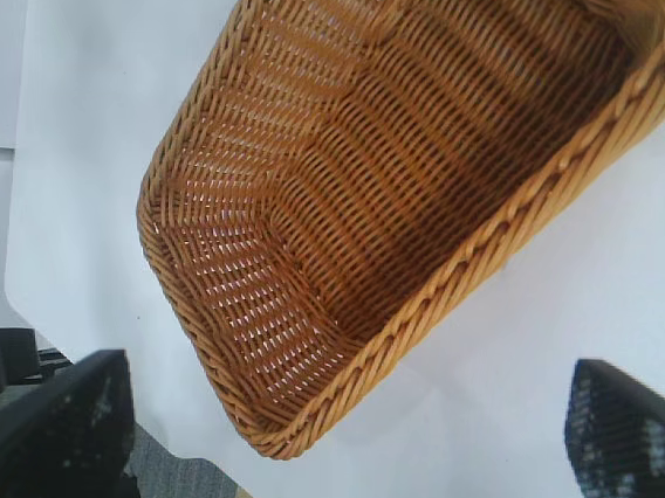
Relative to the camera, is point (663, 246) farther off than point (471, 488)?
A) Yes B) No
Answer: B
What's the as-the-crow-flies distance from point (537, 312) to point (663, 246)?
A) 38 millimeters B) 107 millimeters C) 64 millimeters
Answer: C
What depth would a depth sensor at the camera report for point (537, 312)?
A) 154 millimeters B) 562 millimeters C) 294 millimeters
Answer: C
Which is the closer of the two, point (650, 208) or point (441, 140)?
A) point (441, 140) B) point (650, 208)
Answer: B
